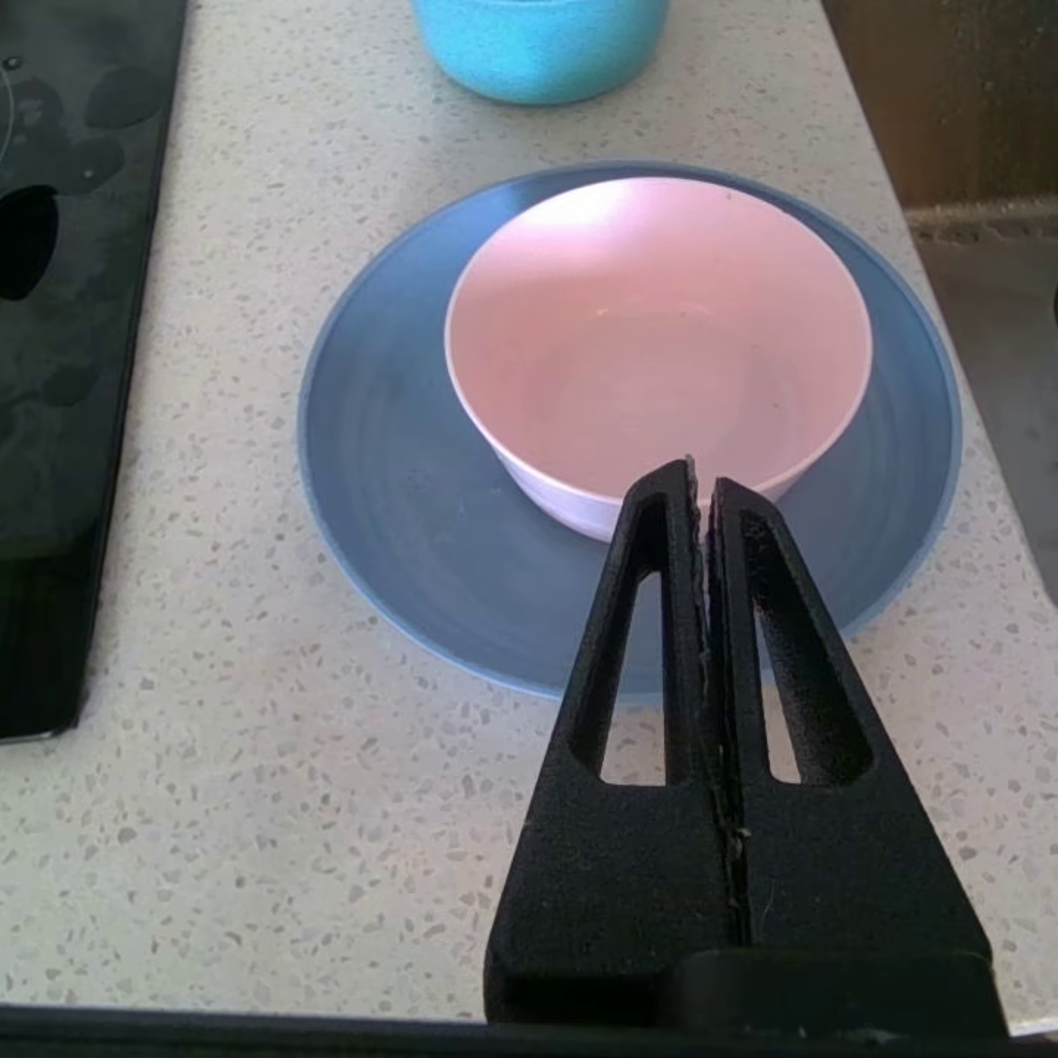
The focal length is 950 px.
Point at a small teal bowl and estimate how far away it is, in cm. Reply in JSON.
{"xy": [541, 53], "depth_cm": 34.4}
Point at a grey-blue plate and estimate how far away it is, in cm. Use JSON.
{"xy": [456, 556], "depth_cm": 26.2}
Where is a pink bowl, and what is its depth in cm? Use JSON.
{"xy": [659, 321], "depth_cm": 30.8}
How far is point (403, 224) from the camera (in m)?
0.34
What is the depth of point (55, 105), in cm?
35.5
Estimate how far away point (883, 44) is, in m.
0.52
